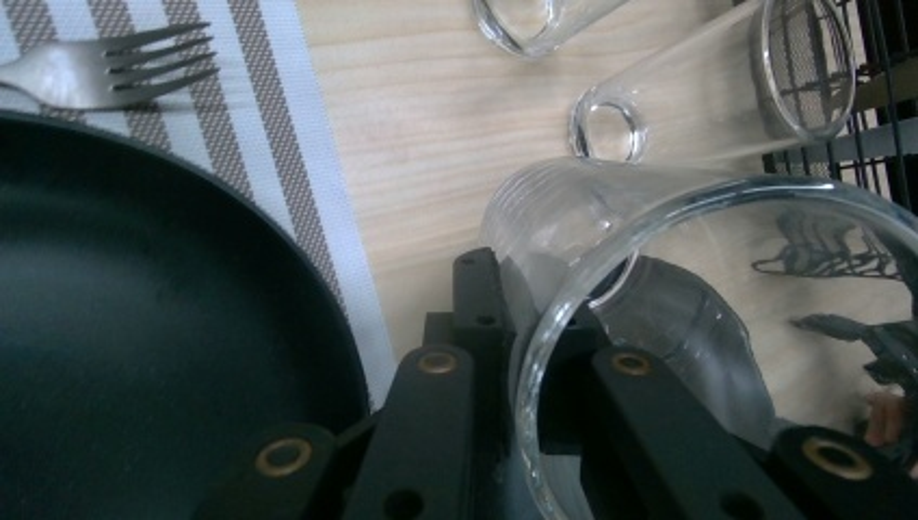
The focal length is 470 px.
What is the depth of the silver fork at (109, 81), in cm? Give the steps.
Physical size ≈ 2.4 cm
Opposite edges: (104, 39), (113, 108)
Size in pixels = sqrt((113 - 104)^2 + (108 - 39)^2) = 70 px
Depth = focal length * physical size / size in pixels = 470 * 2.4 / 70 = 16.1 cm
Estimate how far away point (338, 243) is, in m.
0.200
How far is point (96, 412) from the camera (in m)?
0.154
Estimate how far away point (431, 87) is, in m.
0.224
